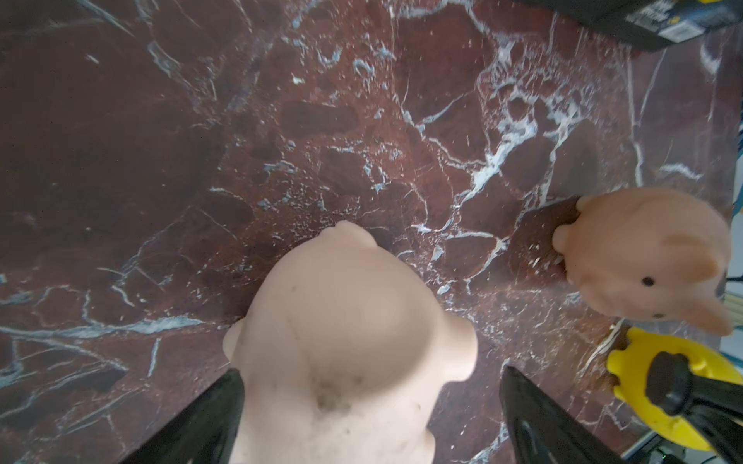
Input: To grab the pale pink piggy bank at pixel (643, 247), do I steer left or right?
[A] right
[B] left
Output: A
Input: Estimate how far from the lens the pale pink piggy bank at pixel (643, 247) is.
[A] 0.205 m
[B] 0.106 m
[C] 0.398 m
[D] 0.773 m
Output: A
